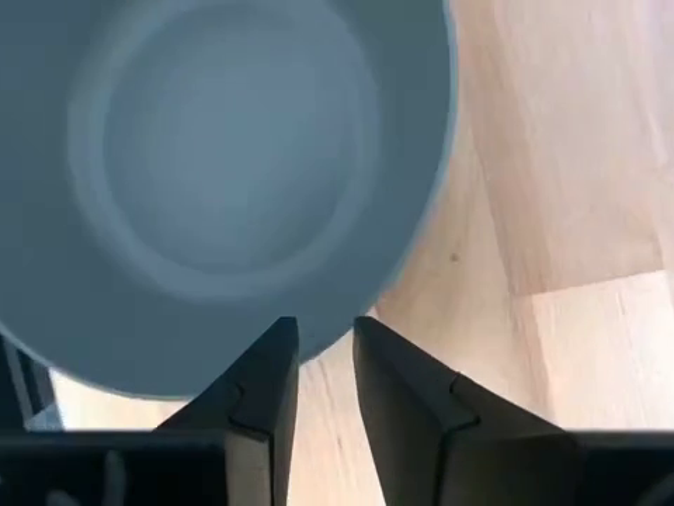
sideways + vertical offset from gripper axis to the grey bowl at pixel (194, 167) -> 4.7 centimetres left; 2.6 centimetres up
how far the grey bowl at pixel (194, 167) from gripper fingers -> 9.5 centimetres
